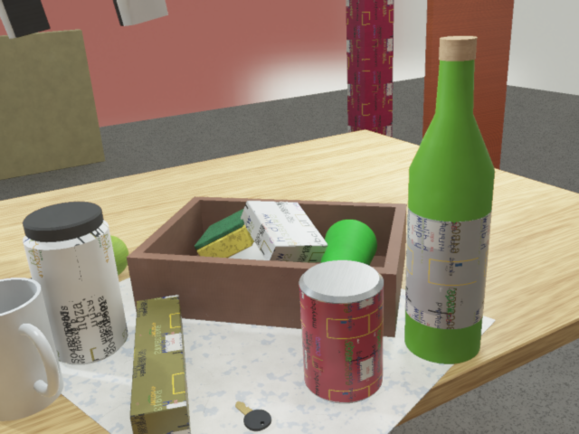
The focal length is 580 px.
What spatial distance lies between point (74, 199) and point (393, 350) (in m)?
0.728

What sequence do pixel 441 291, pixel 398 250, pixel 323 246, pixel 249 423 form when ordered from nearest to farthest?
1. pixel 249 423
2. pixel 441 291
3. pixel 398 250
4. pixel 323 246

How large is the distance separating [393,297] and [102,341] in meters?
0.298

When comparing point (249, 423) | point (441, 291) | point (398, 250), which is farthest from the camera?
point (398, 250)

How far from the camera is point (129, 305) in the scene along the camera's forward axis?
27.47 inches

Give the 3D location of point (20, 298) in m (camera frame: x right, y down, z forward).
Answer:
(-0.258, 0.078, 0.550)

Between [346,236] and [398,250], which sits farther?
[346,236]

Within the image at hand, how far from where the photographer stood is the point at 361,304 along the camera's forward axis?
474 mm

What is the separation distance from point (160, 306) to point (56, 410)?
142 millimetres

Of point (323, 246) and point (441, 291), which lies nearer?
point (441, 291)

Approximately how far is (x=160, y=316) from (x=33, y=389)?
0.450 ft

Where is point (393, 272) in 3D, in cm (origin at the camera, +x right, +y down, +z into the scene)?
(10.5, 5.6, 58.1)

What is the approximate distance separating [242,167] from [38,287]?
2.352 ft

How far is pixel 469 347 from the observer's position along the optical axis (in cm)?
55.7

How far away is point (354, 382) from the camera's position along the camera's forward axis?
50.1cm

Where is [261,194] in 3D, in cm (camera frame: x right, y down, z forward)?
(-5.2, -4.0, 104.6)

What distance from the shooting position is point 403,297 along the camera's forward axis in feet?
2.229

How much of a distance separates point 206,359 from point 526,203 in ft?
2.000

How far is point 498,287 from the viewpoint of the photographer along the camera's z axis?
69.2 centimetres

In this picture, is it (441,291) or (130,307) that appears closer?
(441,291)

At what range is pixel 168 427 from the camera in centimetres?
47.2

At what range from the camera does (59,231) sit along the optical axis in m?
0.532

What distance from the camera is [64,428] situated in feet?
1.661
